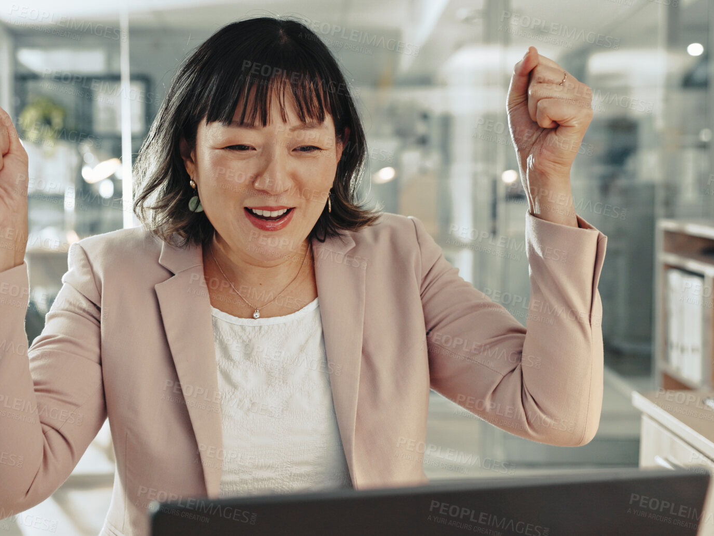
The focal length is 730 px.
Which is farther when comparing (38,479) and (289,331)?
(289,331)

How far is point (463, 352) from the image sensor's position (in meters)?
1.28

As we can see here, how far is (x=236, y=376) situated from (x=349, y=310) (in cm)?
22

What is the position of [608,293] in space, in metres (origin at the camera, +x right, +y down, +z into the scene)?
(1.17, 0.12, 3.51)

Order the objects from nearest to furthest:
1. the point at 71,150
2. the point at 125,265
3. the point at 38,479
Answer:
1. the point at 38,479
2. the point at 125,265
3. the point at 71,150

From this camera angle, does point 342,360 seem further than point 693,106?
No

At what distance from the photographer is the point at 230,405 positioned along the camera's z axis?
48.2 inches

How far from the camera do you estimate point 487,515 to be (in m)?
0.53

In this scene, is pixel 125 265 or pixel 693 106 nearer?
pixel 125 265

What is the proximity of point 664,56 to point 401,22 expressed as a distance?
1.19 meters

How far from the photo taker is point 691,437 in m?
1.36

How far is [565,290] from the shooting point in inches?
44.6

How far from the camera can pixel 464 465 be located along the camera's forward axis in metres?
3.47

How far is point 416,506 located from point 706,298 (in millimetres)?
2547

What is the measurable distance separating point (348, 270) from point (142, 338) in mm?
381

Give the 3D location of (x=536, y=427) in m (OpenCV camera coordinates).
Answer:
(0.28, 0.25, 1.19)

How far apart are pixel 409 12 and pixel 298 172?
250cm

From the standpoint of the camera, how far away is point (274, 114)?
116 centimetres

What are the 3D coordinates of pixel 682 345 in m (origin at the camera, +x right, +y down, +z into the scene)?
(1.27, 0.30, 2.96)

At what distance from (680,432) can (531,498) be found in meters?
0.99

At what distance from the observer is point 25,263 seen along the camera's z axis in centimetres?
102

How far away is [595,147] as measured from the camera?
344cm

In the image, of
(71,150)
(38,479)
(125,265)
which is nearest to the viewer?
(38,479)
